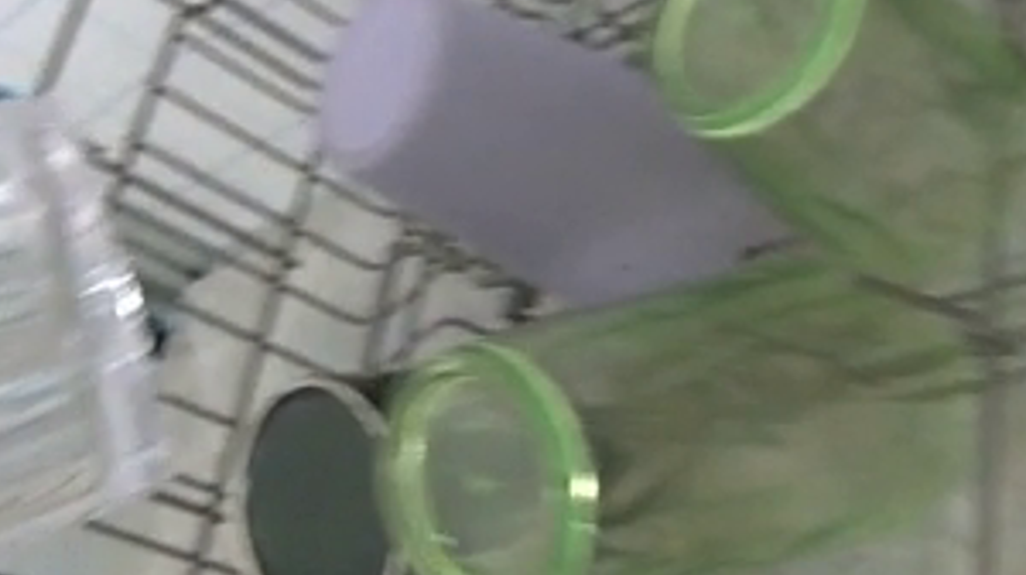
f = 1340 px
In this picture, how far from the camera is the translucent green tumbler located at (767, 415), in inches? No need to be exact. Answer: 13 inches
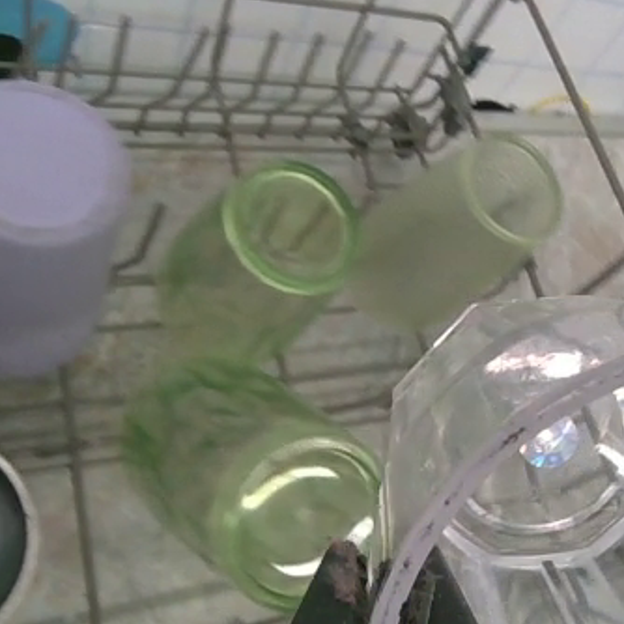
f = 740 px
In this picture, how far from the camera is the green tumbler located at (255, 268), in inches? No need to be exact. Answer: 12 inches
